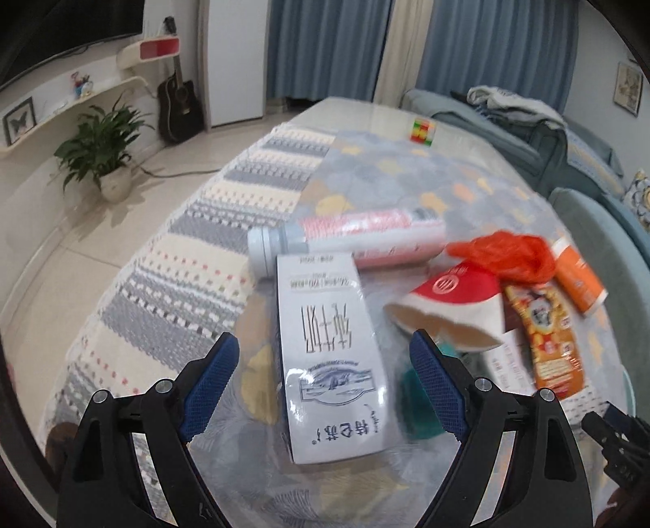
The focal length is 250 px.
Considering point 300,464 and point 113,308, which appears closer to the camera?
point 300,464

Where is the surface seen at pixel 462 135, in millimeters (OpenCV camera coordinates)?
(518, -502, 744)

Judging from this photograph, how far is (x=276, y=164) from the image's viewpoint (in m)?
0.361

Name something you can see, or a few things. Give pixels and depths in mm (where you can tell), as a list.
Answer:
- orange snack bag [549, 337]
- crushed red-and-white paper cup [451, 309]: 155 mm
- white milk carton [329, 358]: 129 mm
- orange plastic bag [508, 256]: 165 mm
- pink-and-white bottle [354, 240]: 192 mm

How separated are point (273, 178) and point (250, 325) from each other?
0.750 ft

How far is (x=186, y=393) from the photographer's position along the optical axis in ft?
0.212

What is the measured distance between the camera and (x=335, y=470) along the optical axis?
11.4 centimetres

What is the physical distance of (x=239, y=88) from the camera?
1420 millimetres

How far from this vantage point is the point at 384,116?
2.295ft

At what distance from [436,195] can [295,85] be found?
2031mm

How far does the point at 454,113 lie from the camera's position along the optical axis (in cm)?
88.5

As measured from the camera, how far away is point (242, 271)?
214 millimetres

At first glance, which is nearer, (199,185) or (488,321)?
(488,321)

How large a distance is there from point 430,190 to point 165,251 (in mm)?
366

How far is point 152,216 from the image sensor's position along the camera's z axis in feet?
2.876

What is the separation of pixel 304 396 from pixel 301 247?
106 mm

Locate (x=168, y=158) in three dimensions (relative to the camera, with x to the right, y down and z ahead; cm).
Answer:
(-99.5, -69.9, 124.6)
